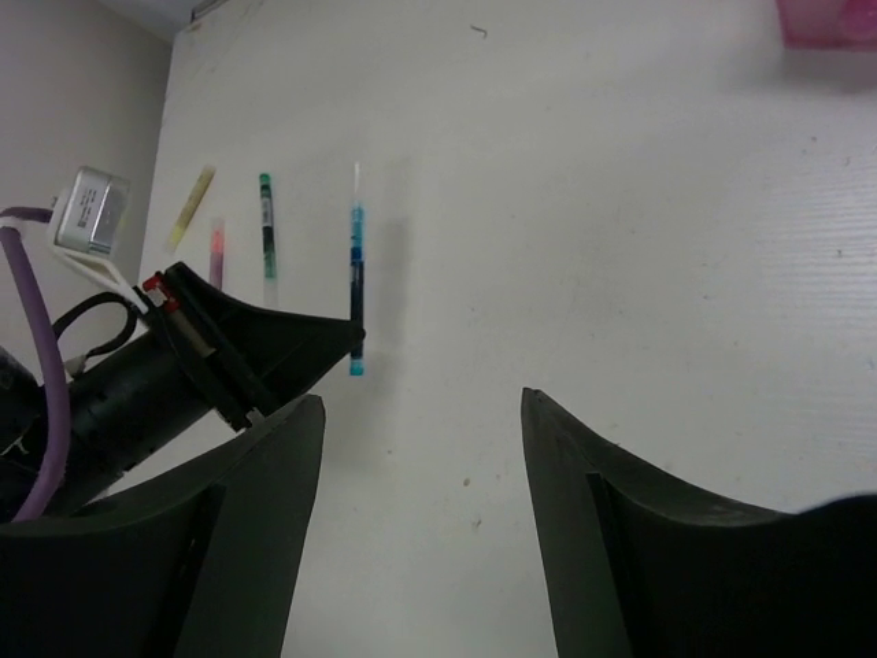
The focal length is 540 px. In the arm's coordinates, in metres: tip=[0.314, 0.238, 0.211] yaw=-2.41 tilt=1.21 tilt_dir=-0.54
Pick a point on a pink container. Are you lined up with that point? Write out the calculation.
Pink container: at (814, 23)
Where the gripper would land if lowered vertically: (643, 429)
Gap right in the picture ≈ 0.106 m
Gap up in the picture ≈ 0.179 m
Picture right, in the arm's axes = (cos(yaw), sin(yaw)) = (cos(-2.41), sin(-2.41)) = (-0.744, -0.668)
Picture up, in the arm's axes = (-sin(yaw), cos(yaw)) = (0.668, -0.744)
Move = gap right × picture right + gap up × picture up = 0.106 × (-0.744, -0.668) + 0.179 × (0.668, -0.744) = (0.041, -0.204) m
New position = tip + move = (0.314, 0.238) + (0.041, -0.204) = (0.355, 0.034) m
Length of the move = √(0.041² + (-0.204)²) = 0.208 m
Lined up (within 0.02 m)? 0.208 ≥ 0.02, so no
